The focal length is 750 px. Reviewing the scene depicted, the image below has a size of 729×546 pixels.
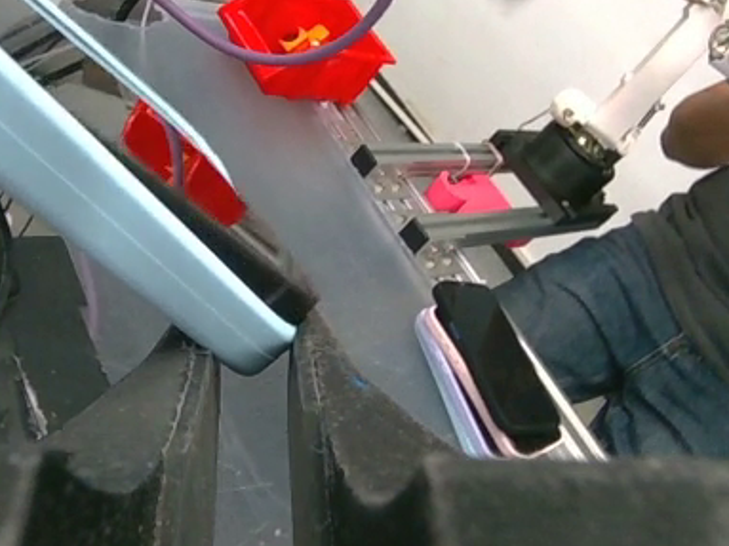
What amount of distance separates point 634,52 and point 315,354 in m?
2.286

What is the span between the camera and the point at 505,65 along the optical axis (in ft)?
7.781

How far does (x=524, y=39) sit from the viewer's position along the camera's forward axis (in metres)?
2.332

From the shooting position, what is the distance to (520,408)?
671mm

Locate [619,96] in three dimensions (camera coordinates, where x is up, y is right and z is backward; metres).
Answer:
(0.228, 0.323, -0.988)

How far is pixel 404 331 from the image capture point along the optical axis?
0.713 metres

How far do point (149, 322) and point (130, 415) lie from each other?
0.478m

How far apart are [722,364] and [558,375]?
0.192m

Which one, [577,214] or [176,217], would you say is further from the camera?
[577,214]

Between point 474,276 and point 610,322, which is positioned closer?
point 474,276

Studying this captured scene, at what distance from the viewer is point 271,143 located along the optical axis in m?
0.775

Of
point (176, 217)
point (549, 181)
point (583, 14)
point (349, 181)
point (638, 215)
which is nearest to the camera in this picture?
point (176, 217)

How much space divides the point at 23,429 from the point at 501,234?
60.9 cm

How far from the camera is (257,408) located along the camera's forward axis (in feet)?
1.818

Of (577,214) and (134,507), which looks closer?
(134,507)

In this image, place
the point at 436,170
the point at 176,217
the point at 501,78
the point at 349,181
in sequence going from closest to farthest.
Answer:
1. the point at 176,217
2. the point at 349,181
3. the point at 436,170
4. the point at 501,78

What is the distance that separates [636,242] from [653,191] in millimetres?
688

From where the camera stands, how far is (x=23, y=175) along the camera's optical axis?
86 mm

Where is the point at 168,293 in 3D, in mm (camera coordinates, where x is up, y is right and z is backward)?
(-3, -28, -105)

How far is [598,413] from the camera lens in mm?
1050

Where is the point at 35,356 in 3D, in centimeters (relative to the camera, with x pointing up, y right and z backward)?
(-5.6, -21.5, -46.9)

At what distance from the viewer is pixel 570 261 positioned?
106.8 centimetres
